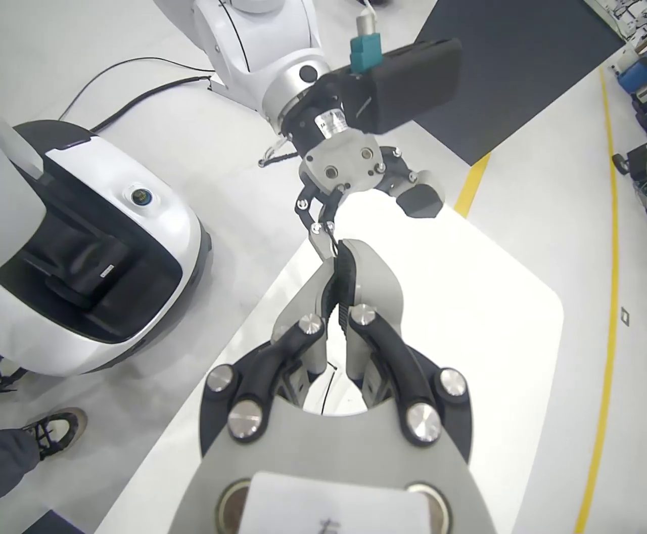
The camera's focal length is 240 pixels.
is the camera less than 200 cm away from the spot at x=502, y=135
Yes.
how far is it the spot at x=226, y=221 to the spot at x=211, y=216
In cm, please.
They're about 6.9 cm apart.
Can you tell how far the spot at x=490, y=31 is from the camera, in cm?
Estimated at 99.0 cm.
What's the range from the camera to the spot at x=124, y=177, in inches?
It's 26.0 in away.
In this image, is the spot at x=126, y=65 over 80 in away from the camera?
No.
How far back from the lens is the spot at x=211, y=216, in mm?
1084 mm.
